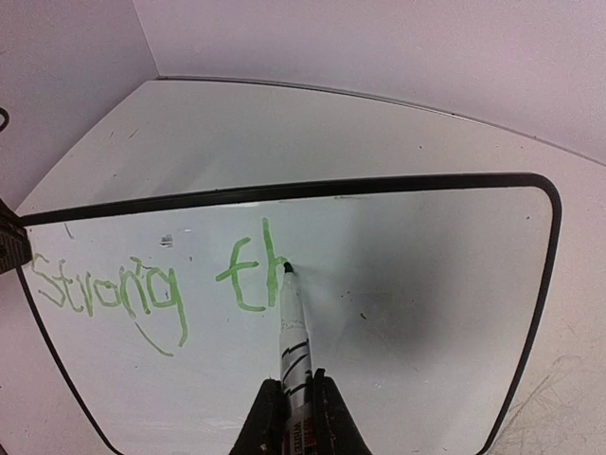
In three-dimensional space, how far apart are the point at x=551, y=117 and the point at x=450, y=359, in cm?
About 49.4 cm
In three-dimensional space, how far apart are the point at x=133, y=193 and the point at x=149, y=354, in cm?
About 34.2 cm
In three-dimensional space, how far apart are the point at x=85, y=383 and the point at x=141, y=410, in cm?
About 4.4 cm
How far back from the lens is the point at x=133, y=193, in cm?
About 44.0 cm
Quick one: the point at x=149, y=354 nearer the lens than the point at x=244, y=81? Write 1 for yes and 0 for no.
1
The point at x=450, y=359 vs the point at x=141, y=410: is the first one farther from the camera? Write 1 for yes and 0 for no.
0
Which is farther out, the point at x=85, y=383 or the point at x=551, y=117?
The point at x=551, y=117
